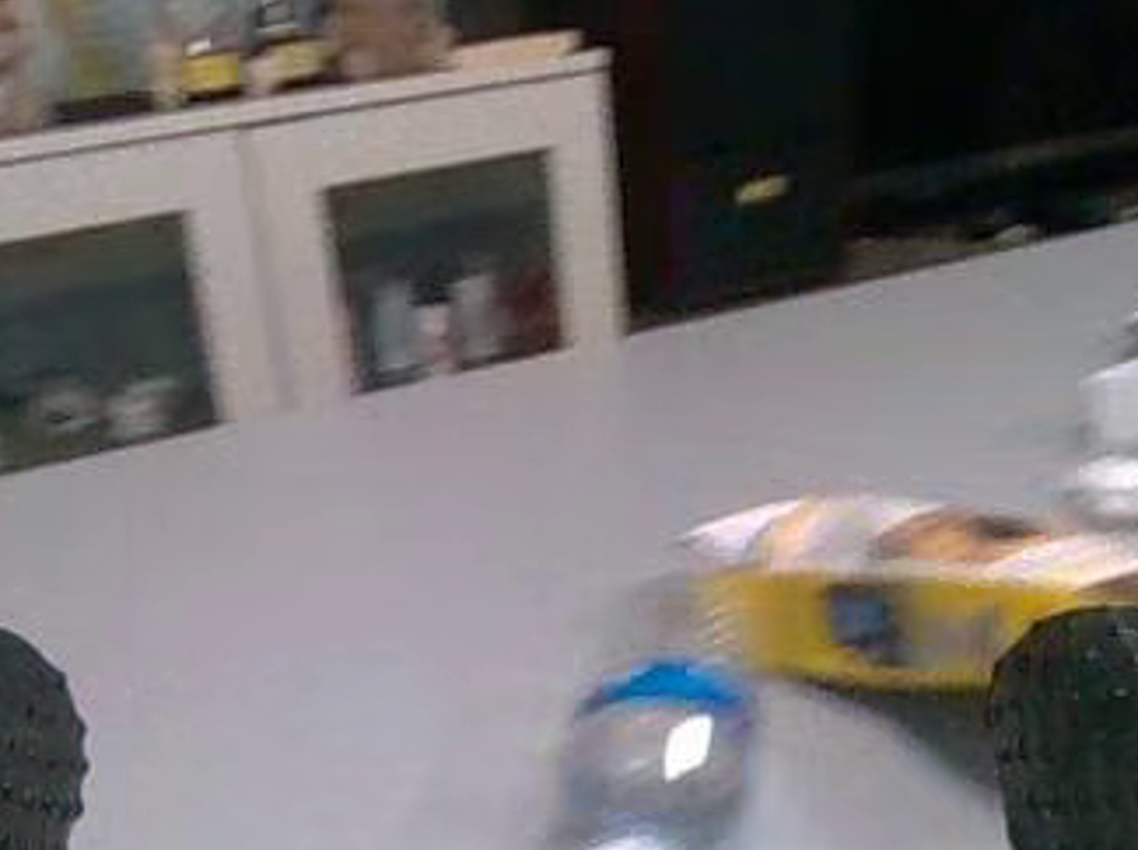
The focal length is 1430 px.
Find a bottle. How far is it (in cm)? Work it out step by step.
Position in the image: (667, 725)
Endpoints: (565, 773), (745, 799)
Span in pixels = √((745 - 565)² + (799 - 773)²) = 182 px
Physical span ≈ 4.6 cm
Depth = focal length × physical span / span in pixels = 1430 × 4.6 / 182 = 36.1 cm
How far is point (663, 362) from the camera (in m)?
0.88
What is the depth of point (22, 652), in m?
0.10
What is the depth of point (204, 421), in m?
1.25
